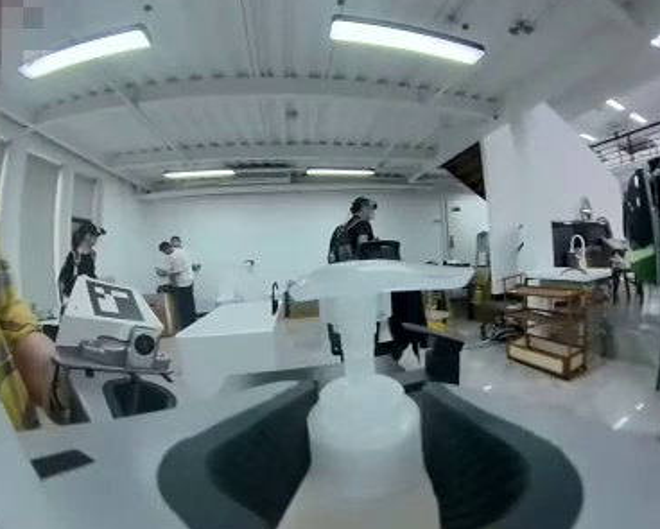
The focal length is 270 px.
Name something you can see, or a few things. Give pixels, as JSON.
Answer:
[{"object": "white soap dispenser", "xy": [359, 483]}]

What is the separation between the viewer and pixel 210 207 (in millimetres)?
5183

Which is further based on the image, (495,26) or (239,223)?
(239,223)

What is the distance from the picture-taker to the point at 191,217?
5.16m

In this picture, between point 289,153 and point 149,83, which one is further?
point 289,153

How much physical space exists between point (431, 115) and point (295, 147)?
2.27 metres

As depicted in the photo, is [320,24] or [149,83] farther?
[149,83]

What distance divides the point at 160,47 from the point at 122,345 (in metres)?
2.94

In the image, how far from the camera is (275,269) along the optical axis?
537.2cm

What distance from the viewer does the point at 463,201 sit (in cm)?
499.6

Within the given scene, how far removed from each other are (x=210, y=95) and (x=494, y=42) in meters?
2.88

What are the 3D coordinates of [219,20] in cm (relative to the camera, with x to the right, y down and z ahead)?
(-95.8, -193.1, 167.9)

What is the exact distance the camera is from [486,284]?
3.64m

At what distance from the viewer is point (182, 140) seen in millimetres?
3819

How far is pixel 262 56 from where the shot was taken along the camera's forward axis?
218.4cm

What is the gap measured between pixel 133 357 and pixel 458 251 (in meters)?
5.60

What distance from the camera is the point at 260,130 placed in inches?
148.57

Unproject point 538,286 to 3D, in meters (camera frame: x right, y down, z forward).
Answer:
(2.031, 0.233, 2.187)
